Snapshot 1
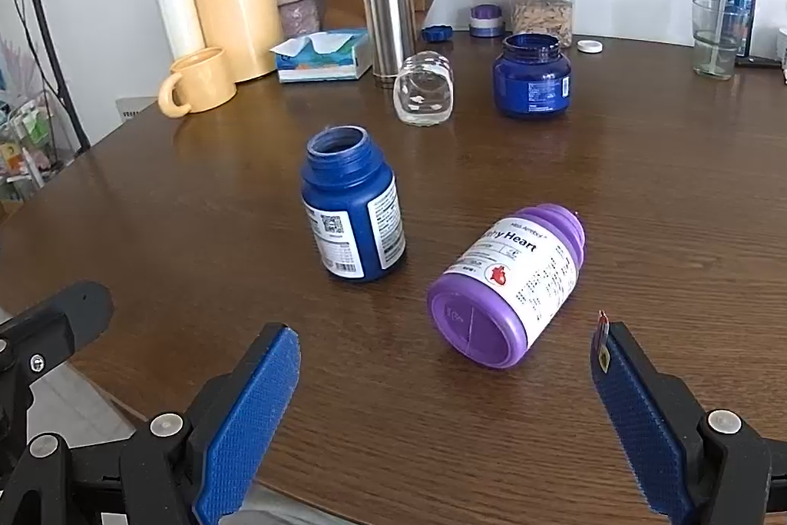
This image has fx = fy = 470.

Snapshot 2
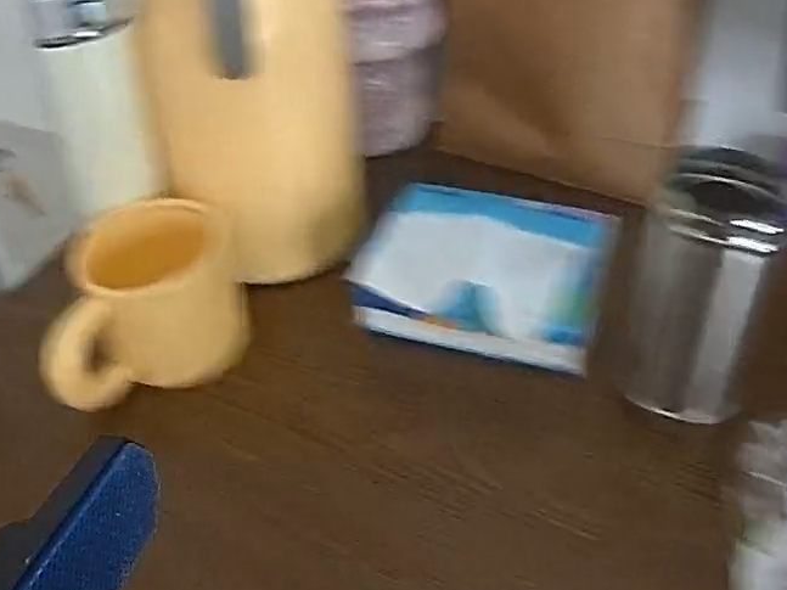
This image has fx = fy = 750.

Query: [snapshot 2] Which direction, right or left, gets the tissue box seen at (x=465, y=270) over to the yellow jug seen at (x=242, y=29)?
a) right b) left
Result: b
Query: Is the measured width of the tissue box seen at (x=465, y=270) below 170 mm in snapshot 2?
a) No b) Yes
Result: b
